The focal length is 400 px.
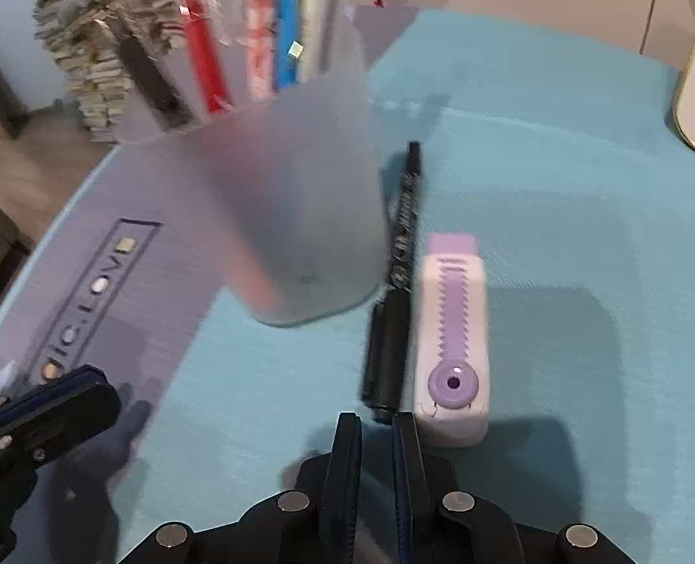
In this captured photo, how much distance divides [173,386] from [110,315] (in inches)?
2.44

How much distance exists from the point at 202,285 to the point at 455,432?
0.412 feet

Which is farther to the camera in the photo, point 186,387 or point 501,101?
point 501,101

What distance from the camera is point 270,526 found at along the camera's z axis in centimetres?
6.8

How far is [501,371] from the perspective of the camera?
130 mm

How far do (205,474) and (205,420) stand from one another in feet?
0.07

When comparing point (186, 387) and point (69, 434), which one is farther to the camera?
point (186, 387)

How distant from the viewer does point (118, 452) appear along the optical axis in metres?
0.14

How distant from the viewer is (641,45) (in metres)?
0.36

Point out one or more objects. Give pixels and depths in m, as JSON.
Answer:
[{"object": "white-and-purple utility knife", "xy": [452, 338], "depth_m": 0.122}, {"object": "frosted plastic pen cup", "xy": [292, 209], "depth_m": 0.105}, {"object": "black marker", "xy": [396, 281], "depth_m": 0.150}]

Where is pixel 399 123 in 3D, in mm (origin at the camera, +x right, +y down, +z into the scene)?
(28, -91, 214)

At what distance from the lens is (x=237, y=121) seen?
7.7cm

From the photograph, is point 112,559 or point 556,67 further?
point 556,67

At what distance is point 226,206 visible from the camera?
0.323ft

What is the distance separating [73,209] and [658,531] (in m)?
0.37

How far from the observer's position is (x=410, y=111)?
219 millimetres

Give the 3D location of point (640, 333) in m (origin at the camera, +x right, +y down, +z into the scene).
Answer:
(0.114, 0.018, 0.125)

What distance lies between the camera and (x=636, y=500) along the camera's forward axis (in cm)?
9.3
